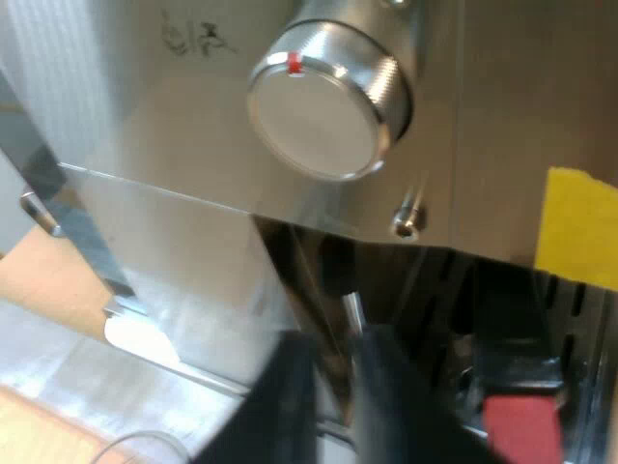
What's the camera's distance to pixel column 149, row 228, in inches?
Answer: 9.8 inches.
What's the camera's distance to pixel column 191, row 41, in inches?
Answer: 6.2 inches.
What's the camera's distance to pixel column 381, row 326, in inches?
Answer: 13.7 inches.
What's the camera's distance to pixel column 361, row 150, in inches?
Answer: 5.6 inches.
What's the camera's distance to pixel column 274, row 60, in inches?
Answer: 5.2 inches.
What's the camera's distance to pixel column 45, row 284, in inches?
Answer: 17.2 inches.
